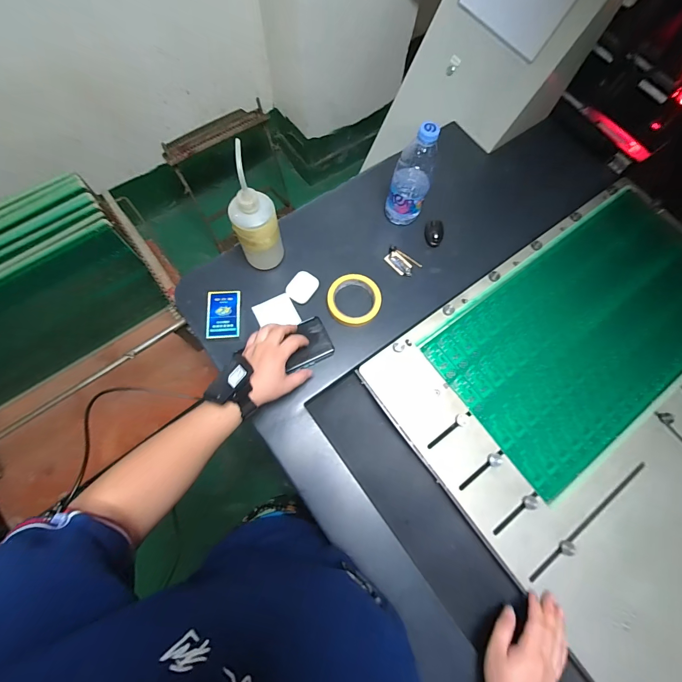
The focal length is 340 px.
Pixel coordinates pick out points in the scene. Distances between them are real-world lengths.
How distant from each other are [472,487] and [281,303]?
1.475 ft

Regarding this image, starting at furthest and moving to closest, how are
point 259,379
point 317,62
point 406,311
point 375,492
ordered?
point 317,62 → point 406,311 → point 375,492 → point 259,379

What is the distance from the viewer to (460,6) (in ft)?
2.316

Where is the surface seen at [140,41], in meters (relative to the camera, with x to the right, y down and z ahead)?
(-0.642, -0.959, 1.077)

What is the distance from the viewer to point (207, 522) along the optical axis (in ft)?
3.992

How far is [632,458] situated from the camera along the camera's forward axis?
0.565 metres

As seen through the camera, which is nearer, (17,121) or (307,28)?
(17,121)

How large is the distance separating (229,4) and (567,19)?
3.689 ft

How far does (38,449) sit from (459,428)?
3.293ft

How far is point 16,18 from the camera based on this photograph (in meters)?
0.808

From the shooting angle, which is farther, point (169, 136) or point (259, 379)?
point (169, 136)

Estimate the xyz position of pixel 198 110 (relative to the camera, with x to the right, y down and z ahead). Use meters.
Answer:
(-0.573, -0.928, 1.355)

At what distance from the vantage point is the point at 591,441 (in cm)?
56.9

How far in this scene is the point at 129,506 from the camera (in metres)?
0.363

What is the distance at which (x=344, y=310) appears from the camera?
0.646 metres

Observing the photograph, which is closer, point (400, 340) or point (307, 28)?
point (400, 340)

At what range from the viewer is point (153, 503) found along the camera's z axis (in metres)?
0.382

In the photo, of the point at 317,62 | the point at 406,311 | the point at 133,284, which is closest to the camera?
the point at 406,311

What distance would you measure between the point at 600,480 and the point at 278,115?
1820mm

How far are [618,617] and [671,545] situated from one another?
0.474 ft

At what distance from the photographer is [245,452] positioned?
128.6 centimetres

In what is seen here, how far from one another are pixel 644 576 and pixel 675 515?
11.3 centimetres

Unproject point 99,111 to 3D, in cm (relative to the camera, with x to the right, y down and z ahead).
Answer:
(-81.0, -77.1, 112.7)
